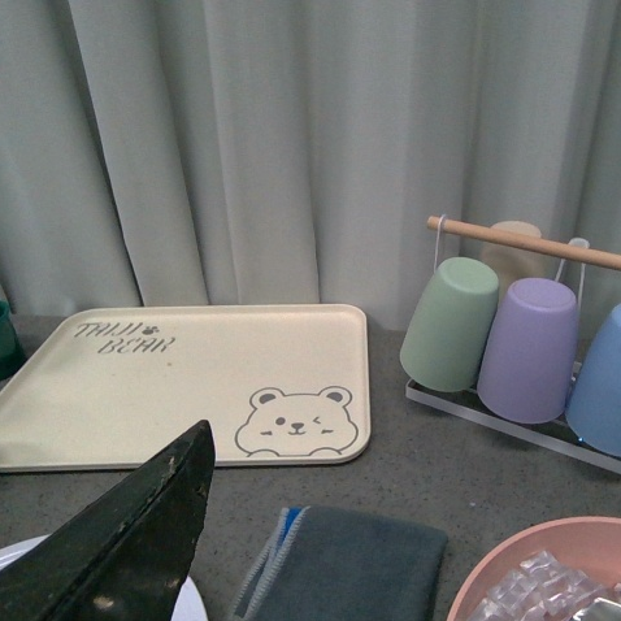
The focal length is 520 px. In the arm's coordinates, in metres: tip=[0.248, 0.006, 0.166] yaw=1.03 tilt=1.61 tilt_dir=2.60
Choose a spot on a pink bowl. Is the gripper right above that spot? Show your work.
Pink bowl: pixel (581, 572)
Spot straight below the gripper: below the image
Error right in the image ≈ 0.107 m
Error up in the image ≈ 0.113 m
Image right, in the arm's axes = (cos(yaw), sin(yaw)) = (cos(1.03), sin(1.03)) = (0.515, 0.857)
Image up, in the arm's axes = (-sin(yaw), cos(yaw)) = (-0.857, 0.515)
Move = error right × image right + error up × image up = 0.107 × (0.515, 0.857) + 0.113 × (-0.857, 0.515) = (-0.042, 0.150) m
Goal = tip + move = (0.248, 0.006) + (-0.042, 0.150) = (0.206, 0.156) m
Distance to move = √((-0.042)² + 0.150²) = 0.156 m
Lined up (within 0.02 m)? 0.156 ≥ 0.02, so no
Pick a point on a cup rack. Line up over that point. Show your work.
Cup rack: pixel (576, 252)
Spot straight below the gripper: below the image
Error right in the image ≈ 0.181 m
Error up in the image ≈ 0.379 m
Image right, in the arm's axes = (cos(yaw), sin(yaw)) = (cos(1.03), sin(1.03)) = (0.515, 0.857)
Image up, in the arm's axes = (-sin(yaw), cos(yaw)) = (-0.857, 0.515)
Move = error right × image right + error up × image up = 0.181 × (0.515, 0.857) + 0.379 × (-0.857, 0.515) = (-0.232, 0.350) m
Goal = tip + move = (0.248, 0.006) + (-0.232, 0.350) = (0.016, 0.356) m
Distance to move = √((-0.232)² + 0.350²) = 0.420 m
Lined up to begin with (within 0.02 m)? 0.420 ≥ 0.02, so no
